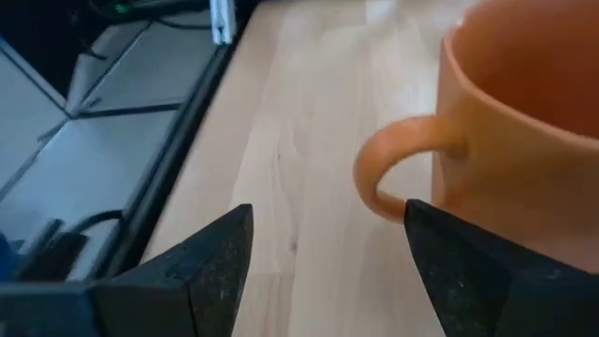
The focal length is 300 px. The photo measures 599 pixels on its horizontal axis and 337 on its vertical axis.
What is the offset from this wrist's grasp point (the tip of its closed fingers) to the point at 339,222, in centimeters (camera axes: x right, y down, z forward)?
(1.2, 1.1, 6.0)

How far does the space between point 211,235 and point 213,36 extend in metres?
0.322

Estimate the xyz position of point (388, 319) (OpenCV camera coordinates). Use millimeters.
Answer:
(39, 66, 133)

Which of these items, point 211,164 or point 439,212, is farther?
point 211,164

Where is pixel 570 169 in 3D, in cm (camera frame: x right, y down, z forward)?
(6.3, 0.0, 7.0)

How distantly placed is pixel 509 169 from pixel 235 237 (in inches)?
3.01

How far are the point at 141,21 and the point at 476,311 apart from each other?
523 millimetres

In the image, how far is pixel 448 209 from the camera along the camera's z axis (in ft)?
0.358

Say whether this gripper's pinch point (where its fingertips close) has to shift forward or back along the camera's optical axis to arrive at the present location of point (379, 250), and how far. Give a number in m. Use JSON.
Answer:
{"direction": "forward", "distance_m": 0.045}

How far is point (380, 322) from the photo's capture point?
0.436ft

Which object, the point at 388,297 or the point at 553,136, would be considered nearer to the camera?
the point at 553,136

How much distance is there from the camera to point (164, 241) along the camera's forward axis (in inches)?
7.25

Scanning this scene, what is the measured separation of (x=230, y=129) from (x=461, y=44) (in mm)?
178

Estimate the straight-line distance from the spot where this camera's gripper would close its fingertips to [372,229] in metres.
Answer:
0.062

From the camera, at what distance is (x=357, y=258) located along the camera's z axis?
15.4 centimetres

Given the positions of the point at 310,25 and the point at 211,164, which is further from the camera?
the point at 310,25

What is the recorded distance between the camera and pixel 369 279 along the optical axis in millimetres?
146

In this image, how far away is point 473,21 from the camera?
103mm

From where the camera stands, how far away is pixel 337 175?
0.628ft

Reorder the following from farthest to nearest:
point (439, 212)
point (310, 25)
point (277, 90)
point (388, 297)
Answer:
point (310, 25), point (277, 90), point (388, 297), point (439, 212)

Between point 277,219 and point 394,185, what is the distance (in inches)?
2.79

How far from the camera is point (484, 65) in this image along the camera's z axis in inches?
4.47

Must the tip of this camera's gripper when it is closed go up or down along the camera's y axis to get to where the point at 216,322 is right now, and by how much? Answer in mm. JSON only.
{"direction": "down", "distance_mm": 19}

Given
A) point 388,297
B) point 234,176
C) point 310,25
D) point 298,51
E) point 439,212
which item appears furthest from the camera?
point 310,25

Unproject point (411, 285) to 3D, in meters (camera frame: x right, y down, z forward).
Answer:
(0.052, 0.054, 0.140)

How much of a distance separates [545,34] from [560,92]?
25 millimetres

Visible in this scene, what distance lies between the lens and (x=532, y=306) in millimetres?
55
